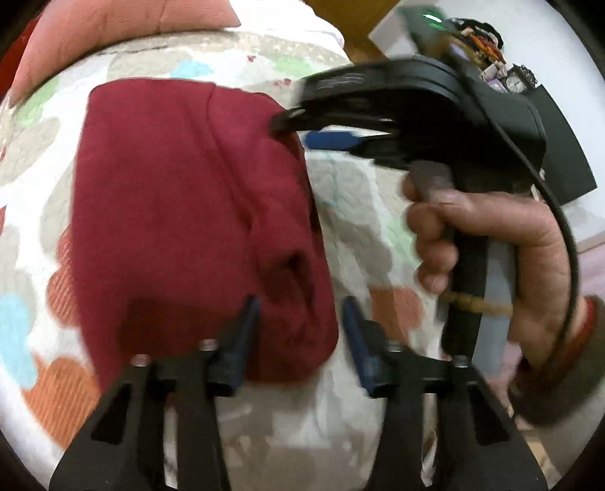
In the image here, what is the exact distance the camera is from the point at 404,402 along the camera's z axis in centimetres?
5.6

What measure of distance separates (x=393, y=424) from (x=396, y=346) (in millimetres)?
38

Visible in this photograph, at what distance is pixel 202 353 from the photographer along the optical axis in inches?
2.92

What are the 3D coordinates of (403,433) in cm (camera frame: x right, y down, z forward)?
(2.9, 5.2, 4.5)

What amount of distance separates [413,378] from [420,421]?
21 millimetres

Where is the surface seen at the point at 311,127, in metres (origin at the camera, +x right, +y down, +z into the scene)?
(0.008, -0.077, 0.136)

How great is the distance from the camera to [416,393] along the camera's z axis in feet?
0.20

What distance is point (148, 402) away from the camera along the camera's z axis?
0.167 ft

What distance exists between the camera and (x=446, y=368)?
6.9cm

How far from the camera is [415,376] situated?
6.8 cm

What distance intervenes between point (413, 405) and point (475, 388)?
0.03m

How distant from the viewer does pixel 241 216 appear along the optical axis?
149 millimetres

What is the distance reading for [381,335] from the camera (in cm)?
9.2

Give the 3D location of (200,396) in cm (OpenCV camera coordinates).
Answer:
(-2.9, 4.4, 5.4)

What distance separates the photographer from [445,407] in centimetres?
5.5
